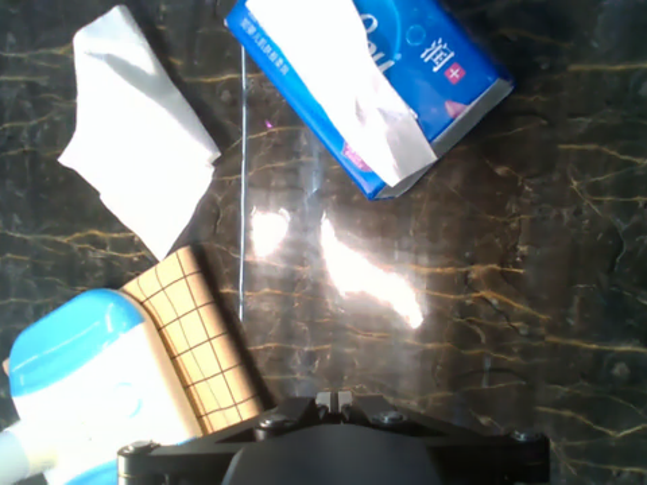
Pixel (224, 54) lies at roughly 16.1 in from the camera.
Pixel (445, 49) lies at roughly 11.8 in from the camera.
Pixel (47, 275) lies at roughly 20.0 in from the camera.
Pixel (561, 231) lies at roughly 12.9 in from the camera.
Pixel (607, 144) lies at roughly 12.3 in from the camera.
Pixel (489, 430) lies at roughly 14.0 in from the camera.
